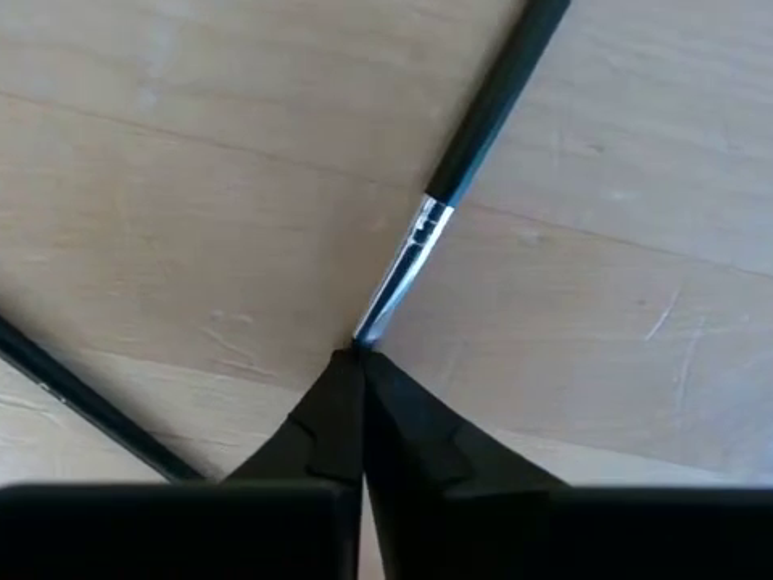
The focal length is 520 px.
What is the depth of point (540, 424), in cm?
11.2
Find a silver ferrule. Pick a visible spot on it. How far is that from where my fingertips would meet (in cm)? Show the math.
Where the fingertips would meet: at (365, 374), depth ~ 10.9 cm
Silver ferrule: at (434, 211), depth ~ 9.3 cm
Ahead = object depth - fingertip depth = 9.3 - 10.9 = -1.6 cm
Right of the fingertips ~ 1.0 cm
Down from the fingertips ~ -3.2 cm
Distance = sqrt(ahead**2 + right**2 + down**2) = sqrt((-1.6)**2 + 1.0**2 + (-3.2)**2) = 3.7 cm
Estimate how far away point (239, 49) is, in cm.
8.1
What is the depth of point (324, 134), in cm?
8.7
